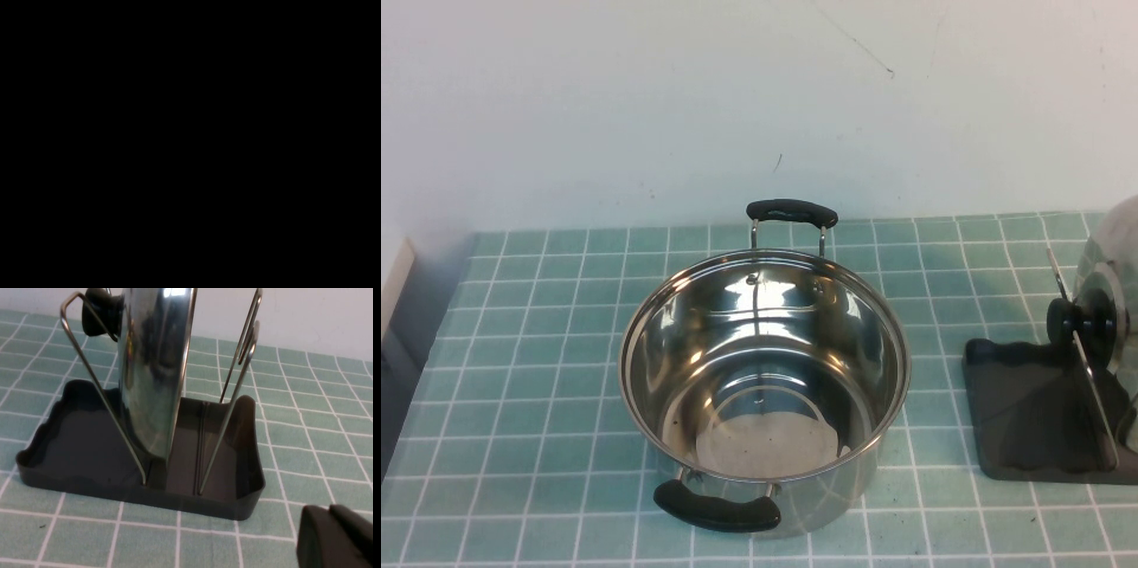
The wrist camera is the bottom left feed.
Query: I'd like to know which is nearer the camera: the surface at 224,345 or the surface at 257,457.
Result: surface at 257,457
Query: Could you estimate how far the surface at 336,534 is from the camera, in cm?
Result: 9.5
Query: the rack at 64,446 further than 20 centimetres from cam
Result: Yes.
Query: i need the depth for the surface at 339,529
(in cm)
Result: 9.8
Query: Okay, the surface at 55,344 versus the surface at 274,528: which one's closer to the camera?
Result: surface at 274,528
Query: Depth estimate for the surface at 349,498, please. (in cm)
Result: 41.8
